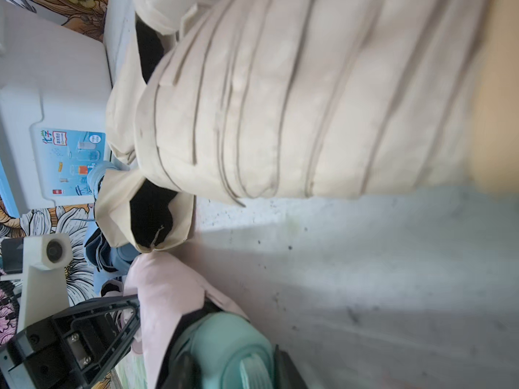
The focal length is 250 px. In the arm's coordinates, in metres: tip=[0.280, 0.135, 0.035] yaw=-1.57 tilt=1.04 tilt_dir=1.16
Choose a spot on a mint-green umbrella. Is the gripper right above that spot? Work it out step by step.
Mint-green umbrella: pixel (232, 353)
Going straight down, the gripper lands at: (291, 338)
Gap right in the image ≈ 0.013 m (measured in the arm's xy plane; from this camera angle, the point appears left of the landing spot)
Gap up in the image ≈ 0.013 m (measured in the arm's xy plane; from this camera angle, the point appears below the landing spot)
Image right, in the arm's axes = (cos(yaw), sin(yaw)) = (cos(-1.57), sin(-1.57)) = (0.001, -1.000)
Image up, in the arm's axes = (-sin(yaw), cos(yaw)) = (1.000, 0.001)
Move = gap right · image right + gap up · image up = 0.013 · (0.001, -1.000) + 0.013 · (1.000, 0.001) = (0.013, -0.013) m
Goal = tip + move = (0.280, 0.135) + (0.013, -0.013) = (0.293, 0.122) m
Distance to move = √(0.013² + (-0.013)²) = 0.018 m
Lined up (within 0.02 m)? 0.018 < 0.02, so yes
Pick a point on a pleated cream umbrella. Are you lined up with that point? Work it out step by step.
Pleated cream umbrella: pixel (289, 107)
Going straight down, the gripper lands at: (291, 338)
Gap right in the image ≈ 0.030 m
Gap up in the image ≈ 0.079 m
Image right, in the arm's axes = (cos(yaw), sin(yaw)) = (cos(-1.57), sin(-1.57)) = (0.001, -1.000)
Image up, in the arm's axes = (-sin(yaw), cos(yaw)) = (1.000, 0.001)
Move = gap right · image right + gap up · image up = 0.030 · (0.001, -1.000) + 0.079 · (1.000, 0.001) = (0.079, -0.030) m
Goal = tip + move = (0.280, 0.135) + (0.079, -0.030) = (0.359, 0.105) m
Distance to move = √(0.079² + (-0.030)²) = 0.085 m
Lined up (within 0.02 m)? 0.085 ≥ 0.02, so no
